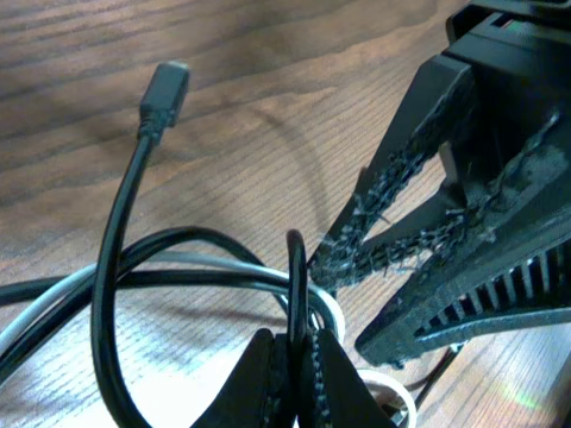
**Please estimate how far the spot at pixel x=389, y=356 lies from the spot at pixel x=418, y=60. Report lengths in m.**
approximately 0.27 m

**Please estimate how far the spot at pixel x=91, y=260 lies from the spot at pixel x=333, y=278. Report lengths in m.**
approximately 0.12 m

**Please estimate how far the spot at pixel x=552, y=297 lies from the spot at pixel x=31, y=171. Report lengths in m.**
approximately 0.20 m

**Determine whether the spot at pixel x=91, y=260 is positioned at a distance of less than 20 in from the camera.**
yes

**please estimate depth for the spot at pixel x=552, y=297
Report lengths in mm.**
approximately 104 mm

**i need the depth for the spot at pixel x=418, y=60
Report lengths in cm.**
approximately 30 cm

